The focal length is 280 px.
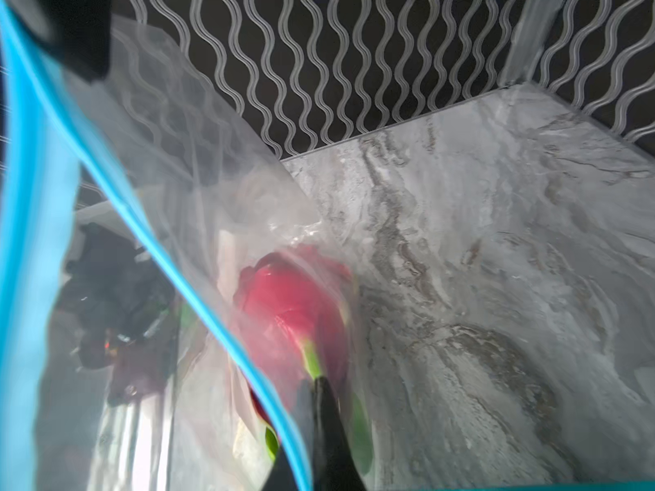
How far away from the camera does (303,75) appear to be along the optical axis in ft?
1.631

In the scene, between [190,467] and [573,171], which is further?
[573,171]

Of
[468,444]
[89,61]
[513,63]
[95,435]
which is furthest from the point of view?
[513,63]

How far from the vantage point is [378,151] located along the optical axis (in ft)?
1.679

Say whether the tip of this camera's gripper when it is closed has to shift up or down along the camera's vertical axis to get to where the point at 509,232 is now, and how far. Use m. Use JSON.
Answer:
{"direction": "up", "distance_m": 0.066}

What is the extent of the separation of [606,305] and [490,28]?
19.69 inches

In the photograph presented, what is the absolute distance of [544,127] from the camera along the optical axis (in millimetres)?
485

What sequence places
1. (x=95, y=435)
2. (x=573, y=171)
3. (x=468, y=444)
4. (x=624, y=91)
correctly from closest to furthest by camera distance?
1. (x=468, y=444)
2. (x=95, y=435)
3. (x=573, y=171)
4. (x=624, y=91)

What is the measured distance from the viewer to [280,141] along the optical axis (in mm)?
580

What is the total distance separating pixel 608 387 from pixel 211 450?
0.406 meters

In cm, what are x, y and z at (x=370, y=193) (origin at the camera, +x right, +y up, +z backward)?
(7.0, 8.0, -45.8)

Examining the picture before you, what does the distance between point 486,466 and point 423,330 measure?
0.403 ft

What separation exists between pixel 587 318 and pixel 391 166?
31.7 cm

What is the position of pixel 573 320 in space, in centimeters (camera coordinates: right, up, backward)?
(27.1, -7.7, -31.8)

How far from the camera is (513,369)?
300 millimetres

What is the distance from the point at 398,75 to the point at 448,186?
0.258m

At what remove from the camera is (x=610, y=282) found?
13.20 inches

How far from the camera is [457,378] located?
302 millimetres

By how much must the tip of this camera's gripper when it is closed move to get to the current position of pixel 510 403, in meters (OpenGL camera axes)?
(0.186, -0.098, -0.190)

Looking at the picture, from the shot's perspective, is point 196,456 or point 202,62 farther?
point 202,62

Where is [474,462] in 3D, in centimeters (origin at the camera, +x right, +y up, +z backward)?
(13.6, -18.8, -26.4)

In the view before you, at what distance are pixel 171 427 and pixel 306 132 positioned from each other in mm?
517

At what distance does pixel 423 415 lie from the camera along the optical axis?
28.9cm

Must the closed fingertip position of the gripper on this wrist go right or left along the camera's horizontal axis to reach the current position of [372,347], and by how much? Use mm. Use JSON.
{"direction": "right", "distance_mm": 56}

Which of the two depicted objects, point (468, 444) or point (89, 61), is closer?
point (89, 61)

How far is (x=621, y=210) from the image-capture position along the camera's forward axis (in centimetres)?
38.2

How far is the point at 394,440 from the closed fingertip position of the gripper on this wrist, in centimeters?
23.7
